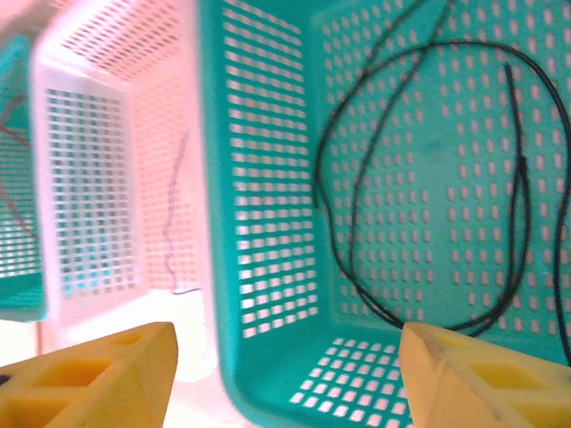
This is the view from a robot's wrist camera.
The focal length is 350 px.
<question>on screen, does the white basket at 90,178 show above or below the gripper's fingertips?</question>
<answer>above</answer>
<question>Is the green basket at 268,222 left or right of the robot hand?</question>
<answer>left</answer>
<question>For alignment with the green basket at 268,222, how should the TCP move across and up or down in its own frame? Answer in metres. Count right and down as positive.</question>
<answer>[-0.015, 0.054]</answer>
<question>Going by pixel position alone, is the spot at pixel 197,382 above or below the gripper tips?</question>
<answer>below</answer>
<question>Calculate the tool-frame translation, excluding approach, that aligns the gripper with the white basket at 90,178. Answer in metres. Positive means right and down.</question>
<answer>[-0.241, 0.081]</answer>
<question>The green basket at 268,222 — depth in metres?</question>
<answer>0.269</answer>
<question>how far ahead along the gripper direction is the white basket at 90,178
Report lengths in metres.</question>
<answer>0.328</answer>
